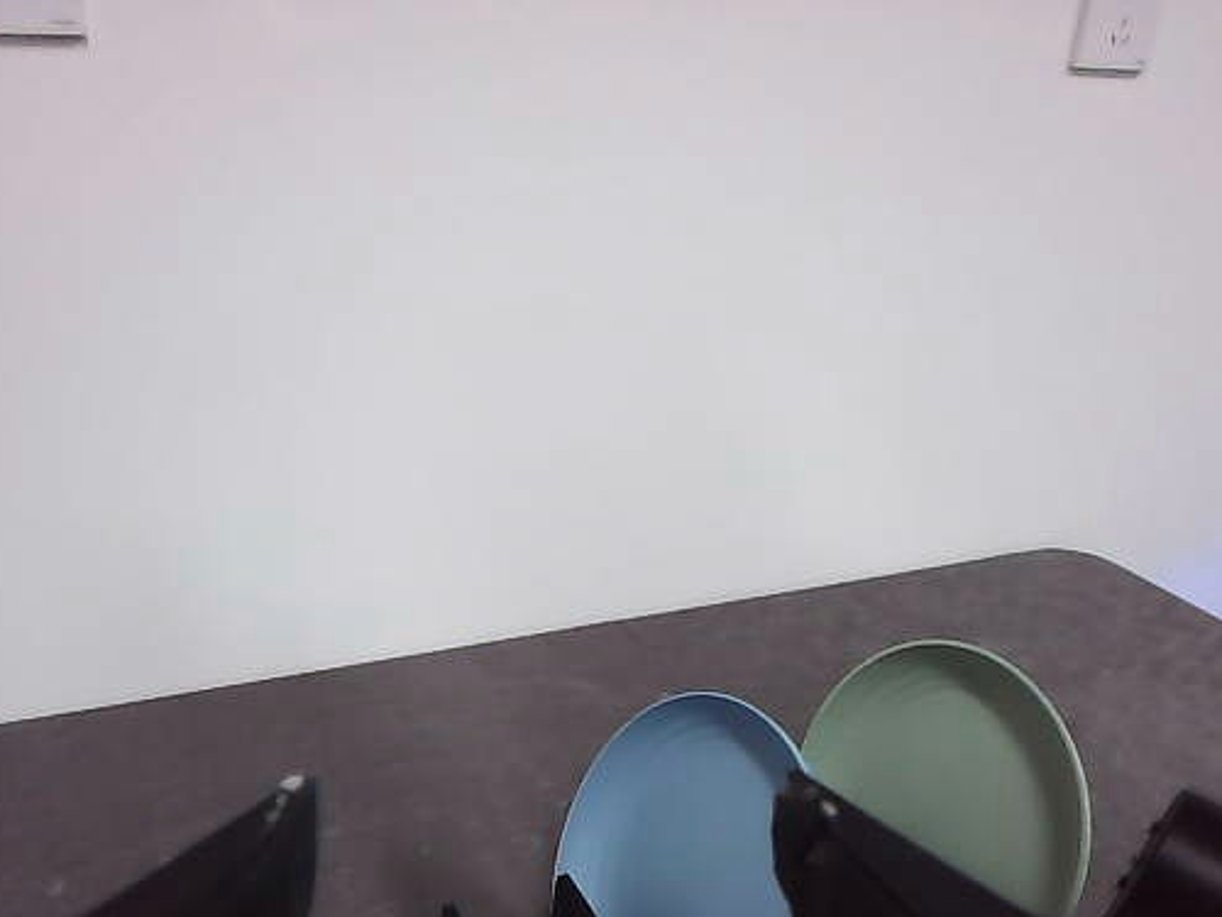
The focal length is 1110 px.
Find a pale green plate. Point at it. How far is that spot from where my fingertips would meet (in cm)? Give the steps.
Where the fingertips would meet: at (549, 813), depth ~ 13.3 cm
Pale green plate: at (954, 778), depth ~ 63.9 cm
Forward = object depth - fingertip depth = 63.9 - 13.3 = 50.6 cm
Right of the fingertips ~ 23.2 cm
Down from the fingertips ~ 8.2 cm
Distance = sqrt(forward**2 + right**2 + down**2) = sqrt(50.6**2 + 23.2**2 + 8.2**2) = 56.3 cm
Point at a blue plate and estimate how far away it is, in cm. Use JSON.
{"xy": [690, 891], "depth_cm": 59.2}
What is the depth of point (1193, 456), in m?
1.216
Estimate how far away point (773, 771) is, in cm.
56.1
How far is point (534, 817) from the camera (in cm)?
76.5
